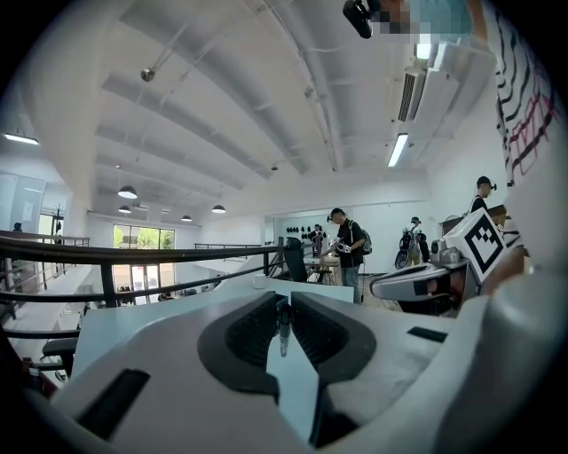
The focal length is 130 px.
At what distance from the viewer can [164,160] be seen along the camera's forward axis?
3.111 metres

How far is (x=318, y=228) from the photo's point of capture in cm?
535.6

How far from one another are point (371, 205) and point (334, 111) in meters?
3.071

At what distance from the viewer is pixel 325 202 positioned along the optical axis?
15.201 feet

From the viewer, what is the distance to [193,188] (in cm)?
501.4

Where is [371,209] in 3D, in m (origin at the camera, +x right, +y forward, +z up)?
(2.881, 3.935, 0.563)

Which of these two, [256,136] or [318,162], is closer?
[256,136]

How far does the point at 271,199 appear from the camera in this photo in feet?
18.303

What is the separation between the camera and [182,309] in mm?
523

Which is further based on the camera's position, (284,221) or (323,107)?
(284,221)

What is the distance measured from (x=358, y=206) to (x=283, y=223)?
3.422 m

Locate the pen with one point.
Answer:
[282, 326]

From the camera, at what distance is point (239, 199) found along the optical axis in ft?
20.610

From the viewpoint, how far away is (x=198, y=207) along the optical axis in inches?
253.37

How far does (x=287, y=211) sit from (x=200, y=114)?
4.140 m

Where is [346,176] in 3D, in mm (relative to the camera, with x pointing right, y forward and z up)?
(2235, 4354, 1778)

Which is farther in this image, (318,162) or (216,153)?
(318,162)

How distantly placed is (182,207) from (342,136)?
24.427 ft
